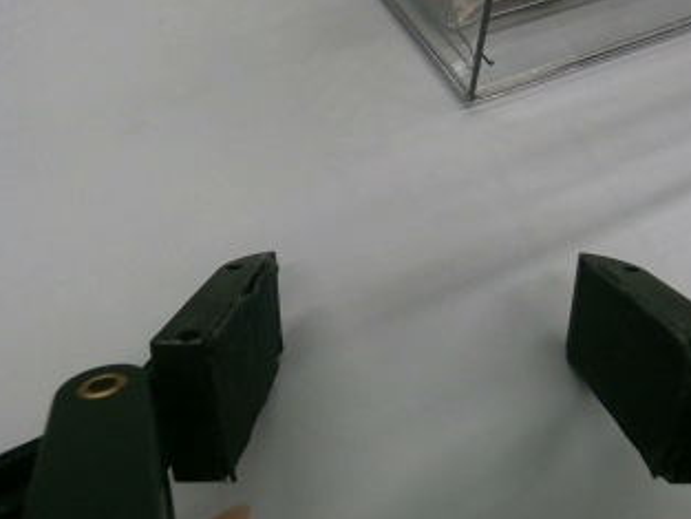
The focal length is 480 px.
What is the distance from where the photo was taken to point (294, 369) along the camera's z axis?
0.106 meters

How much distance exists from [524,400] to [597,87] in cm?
10.3

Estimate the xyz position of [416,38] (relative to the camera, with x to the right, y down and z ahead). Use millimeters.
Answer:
(24, -74, 158)

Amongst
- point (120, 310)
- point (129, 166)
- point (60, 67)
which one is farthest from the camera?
point (60, 67)

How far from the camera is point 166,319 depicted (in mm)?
114

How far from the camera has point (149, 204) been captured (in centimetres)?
13.1

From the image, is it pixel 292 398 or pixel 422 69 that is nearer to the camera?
pixel 292 398

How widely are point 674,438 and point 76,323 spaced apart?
0.120 m

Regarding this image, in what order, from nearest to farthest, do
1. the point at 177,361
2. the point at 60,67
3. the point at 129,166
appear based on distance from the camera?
the point at 177,361
the point at 129,166
the point at 60,67

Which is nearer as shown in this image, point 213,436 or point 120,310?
point 213,436

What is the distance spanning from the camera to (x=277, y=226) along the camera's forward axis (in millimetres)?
125

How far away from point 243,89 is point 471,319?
0.099m

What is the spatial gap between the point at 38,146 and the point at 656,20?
20.3 cm

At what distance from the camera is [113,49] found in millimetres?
164

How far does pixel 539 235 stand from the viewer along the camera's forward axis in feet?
0.389

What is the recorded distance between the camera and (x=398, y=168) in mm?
132

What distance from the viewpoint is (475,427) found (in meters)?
0.097

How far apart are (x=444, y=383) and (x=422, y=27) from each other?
118 mm

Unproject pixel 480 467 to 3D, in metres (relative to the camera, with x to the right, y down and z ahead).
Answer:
(0.027, 0.041, 0.094)

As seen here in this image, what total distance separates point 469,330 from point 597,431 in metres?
0.033

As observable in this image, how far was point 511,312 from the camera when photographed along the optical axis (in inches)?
4.29

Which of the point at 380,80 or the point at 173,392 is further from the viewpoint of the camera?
the point at 380,80

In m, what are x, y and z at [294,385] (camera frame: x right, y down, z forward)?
(-0.011, 0.027, 0.105)
